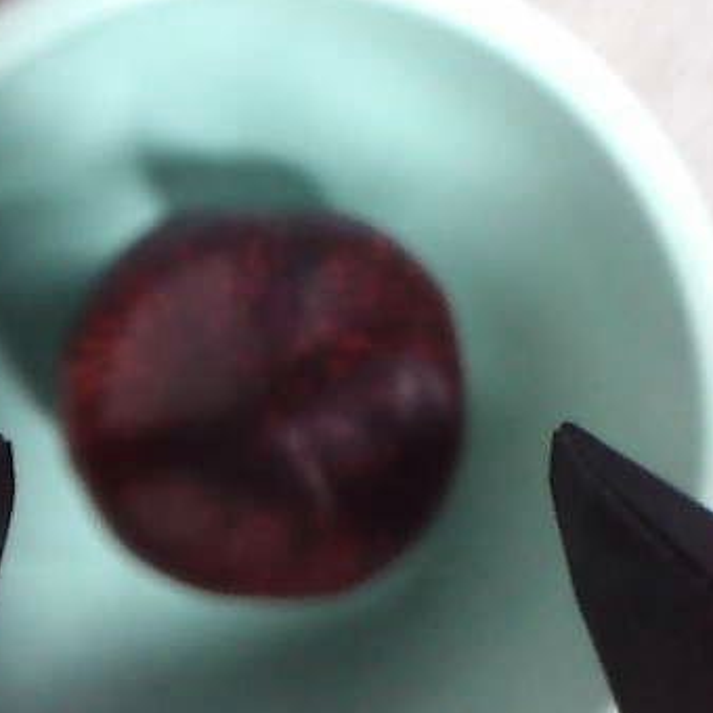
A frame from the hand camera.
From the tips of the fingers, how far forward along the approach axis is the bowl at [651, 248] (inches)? About 0.7 inches.
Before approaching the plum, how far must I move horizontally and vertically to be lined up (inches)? Left 0.1 inches, up 0.4 inches.
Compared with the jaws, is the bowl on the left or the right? Right.
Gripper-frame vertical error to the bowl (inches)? Up 0.9 inches.
